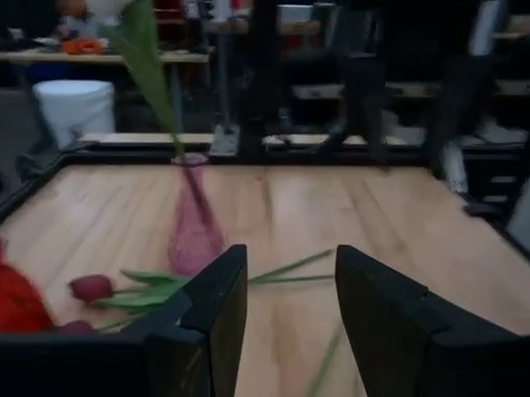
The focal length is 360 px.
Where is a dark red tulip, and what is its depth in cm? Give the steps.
Pixel: (91, 287)
Endpoints: (72, 293), (111, 282)
Size in the image = √((111 − 72)² + (293 − 282)²) = 41 px
Actual size ≈ 4.0 cm
Depth = focal length × actual size / size in the image = 360 × 4.0 / 41 = 35.1 cm
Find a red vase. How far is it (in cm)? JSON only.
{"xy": [4, 304], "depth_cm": 30.8}
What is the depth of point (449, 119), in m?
0.23
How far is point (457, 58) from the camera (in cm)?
23.1
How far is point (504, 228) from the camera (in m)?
0.53
